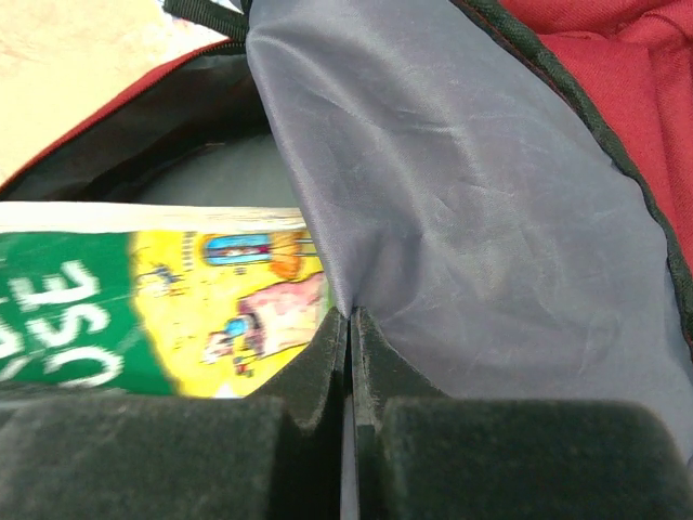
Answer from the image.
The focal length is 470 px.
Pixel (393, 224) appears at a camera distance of 16.9 centimeters.
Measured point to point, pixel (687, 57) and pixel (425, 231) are 20.2 centimeters apart.
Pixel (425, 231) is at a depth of 17.5 centimeters.
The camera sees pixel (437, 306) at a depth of 16.9 centimeters.
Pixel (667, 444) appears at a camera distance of 3.2 centimeters.
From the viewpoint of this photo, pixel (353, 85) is 17.4 centimeters away.
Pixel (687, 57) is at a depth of 25.3 centimeters.
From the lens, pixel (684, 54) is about 25.3 centimeters away.
